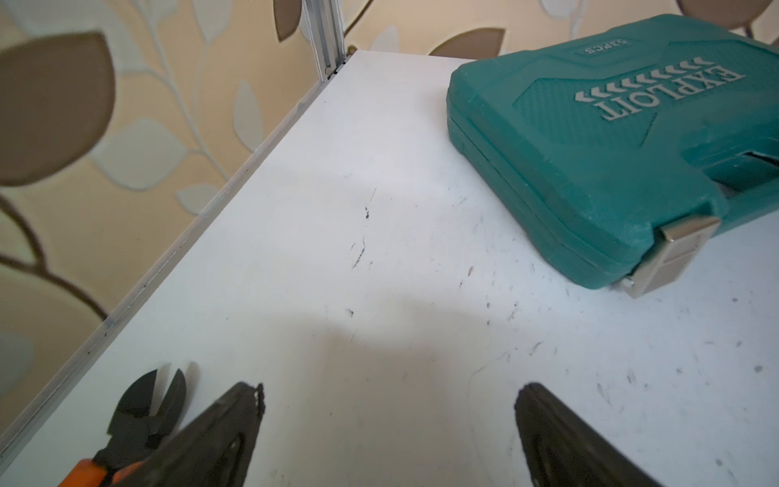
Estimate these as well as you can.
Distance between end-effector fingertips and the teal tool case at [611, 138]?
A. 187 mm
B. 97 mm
A
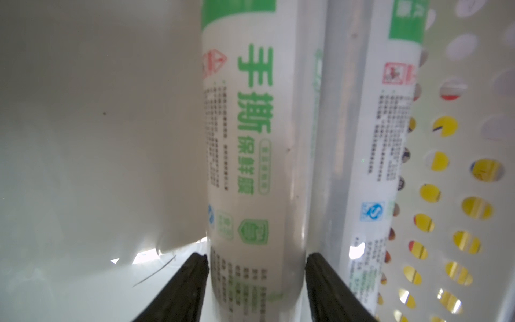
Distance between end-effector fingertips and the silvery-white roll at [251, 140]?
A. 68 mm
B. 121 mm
A
